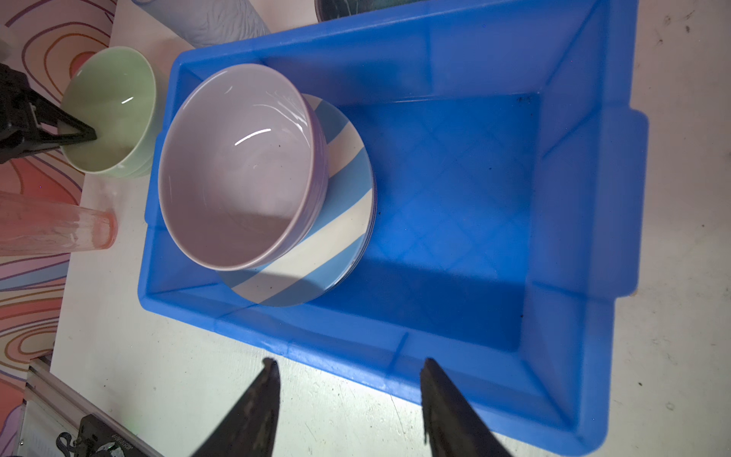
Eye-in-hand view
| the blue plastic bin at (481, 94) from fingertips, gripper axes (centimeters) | right by 12.4; up by 8.4; forward by 20.1 |
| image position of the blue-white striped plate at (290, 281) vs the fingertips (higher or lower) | higher |
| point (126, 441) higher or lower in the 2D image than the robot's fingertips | lower |
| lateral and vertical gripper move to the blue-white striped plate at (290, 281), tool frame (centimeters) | left by 5.7; down by 7.0 |
